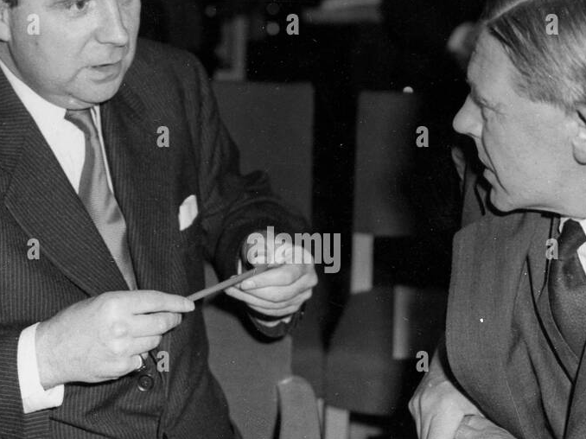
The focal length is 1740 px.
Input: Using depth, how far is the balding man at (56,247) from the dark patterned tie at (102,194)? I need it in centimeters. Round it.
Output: They're about 11 cm apart.
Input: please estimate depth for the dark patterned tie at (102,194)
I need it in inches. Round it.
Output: 73 in from the camera.
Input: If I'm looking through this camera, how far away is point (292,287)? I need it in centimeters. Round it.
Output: The camera is 186 cm from point (292,287).
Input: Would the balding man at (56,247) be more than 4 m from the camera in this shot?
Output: No.
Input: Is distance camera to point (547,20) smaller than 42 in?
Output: No.
